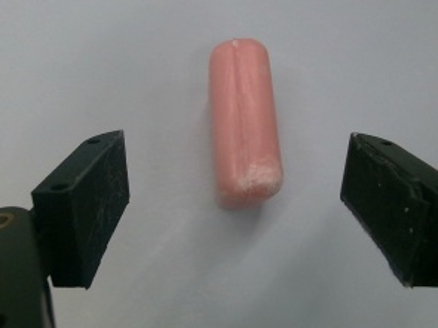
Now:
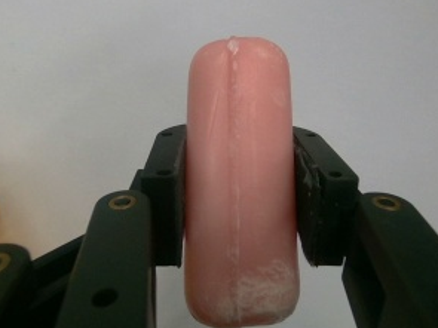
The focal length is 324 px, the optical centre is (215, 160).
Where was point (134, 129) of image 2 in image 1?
[54, 152]
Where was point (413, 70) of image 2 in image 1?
[374, 45]
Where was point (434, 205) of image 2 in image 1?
hidden
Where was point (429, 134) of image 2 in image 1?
[395, 119]
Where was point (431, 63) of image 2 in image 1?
[395, 34]
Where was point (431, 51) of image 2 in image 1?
[395, 19]
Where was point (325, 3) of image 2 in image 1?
out of view
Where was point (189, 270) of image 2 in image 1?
on the gripper
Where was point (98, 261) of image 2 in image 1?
on the gripper
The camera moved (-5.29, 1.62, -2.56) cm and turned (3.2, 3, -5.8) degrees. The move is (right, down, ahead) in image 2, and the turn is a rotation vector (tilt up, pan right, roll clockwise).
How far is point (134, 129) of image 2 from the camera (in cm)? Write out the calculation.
In image 1: (54, 152)
Lens distortion: small
With the camera's turn undone = (54, 152) rotated by (-3.2, -3, 5.8) degrees = (33, 153)
Parallax in x = 33 - 134 = -101 px
Pixels from centre = 33 - 215 = -182 px
Depth = (focal length · move right - pixels from centre · move ahead) / parallax = (324 · (-5.29) - (-182) · (-2.56)) / (-101) = (-1713.96 - 465.92) / (-101) = -2179.88 / (-101) = 21.6 cm
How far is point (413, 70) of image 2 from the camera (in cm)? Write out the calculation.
In image 1: (374, 45)
Lens distortion: small
With the camera's turn undone = (374, 45) rotated by (-3.2, -3, 5.8) degrees = (360, 82)
Parallax in x = 360 - 413 = -53 px
Pixels from centre = 360 - 215 = 145 px
Depth = (focal length · move right - pixels from centre · move ahead) / parallax = (324 · (-5.29) - 145 · (-2.56)) / (-53) = (-1713.96 - (-371.2)) / (-53) = -1342.76 / (-53) = 25.3 cm
